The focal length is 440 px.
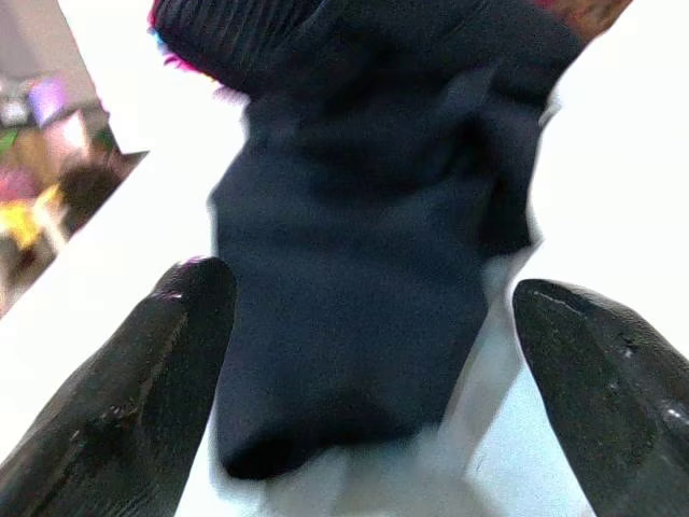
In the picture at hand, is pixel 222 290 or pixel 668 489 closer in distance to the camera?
pixel 668 489

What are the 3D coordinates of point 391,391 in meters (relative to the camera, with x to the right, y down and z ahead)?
(0.012, 0.036, 0.120)

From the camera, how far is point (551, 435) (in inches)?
4.23

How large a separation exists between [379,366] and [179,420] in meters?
0.065

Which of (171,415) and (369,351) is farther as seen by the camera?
(369,351)

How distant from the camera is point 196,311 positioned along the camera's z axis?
76mm

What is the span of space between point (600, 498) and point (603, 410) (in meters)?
0.015

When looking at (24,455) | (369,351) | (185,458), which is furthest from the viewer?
(369,351)

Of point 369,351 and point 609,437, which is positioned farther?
point 369,351

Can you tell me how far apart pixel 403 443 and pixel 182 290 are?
0.075 metres

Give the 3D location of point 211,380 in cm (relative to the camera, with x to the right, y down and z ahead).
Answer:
(-2.7, 2.4, 8.7)

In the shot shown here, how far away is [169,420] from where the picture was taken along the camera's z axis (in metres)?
0.067

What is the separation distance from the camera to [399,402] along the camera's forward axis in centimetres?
11.9

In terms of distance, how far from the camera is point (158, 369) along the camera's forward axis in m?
0.063

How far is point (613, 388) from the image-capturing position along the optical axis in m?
0.067

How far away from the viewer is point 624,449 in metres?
0.066

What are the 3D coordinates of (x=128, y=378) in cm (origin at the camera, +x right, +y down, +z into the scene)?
(-3.0, 1.7, 6.0)

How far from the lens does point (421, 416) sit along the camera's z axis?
0.389 ft

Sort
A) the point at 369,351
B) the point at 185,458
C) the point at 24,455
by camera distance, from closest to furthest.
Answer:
the point at 24,455
the point at 185,458
the point at 369,351

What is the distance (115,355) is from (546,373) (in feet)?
0.260

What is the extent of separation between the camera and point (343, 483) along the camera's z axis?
0.377 feet
